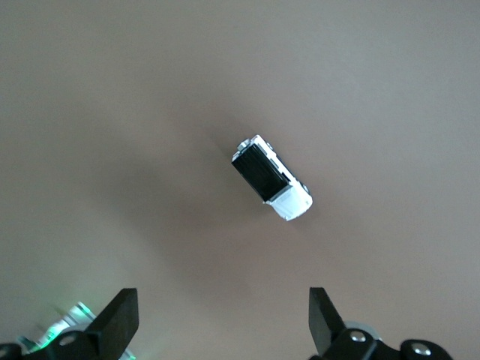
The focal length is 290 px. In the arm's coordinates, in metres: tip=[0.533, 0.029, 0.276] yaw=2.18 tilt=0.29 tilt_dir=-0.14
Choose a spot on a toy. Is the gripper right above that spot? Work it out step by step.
Toy: pixel (272, 178)
Going straight down, the gripper lands at: (268, 179)
Offset right in the picture ~ 0.006 m
Offset up in the picture ~ 0.003 m
Picture right, in the arm's axes = (cos(yaw), sin(yaw)) = (cos(2.18), sin(2.18)) = (-0.572, 0.820)
Picture up, in the arm's axes = (-sin(yaw), cos(yaw)) = (-0.820, -0.572)
Move = offset right * picture right + offset up * picture up = 0.006 * (-0.572, 0.820) + 0.003 * (-0.820, -0.572) = (-0.006, 0.003) m
Goal = tip + move = (0.533, 0.029) + (-0.006, 0.003) = (0.527, 0.032) m
Distance to move = sqrt((-0.006)**2 + 0.003**2) = 0.007 m
Lined up (within 0.02 m)? 0.007 < 0.02, so yes
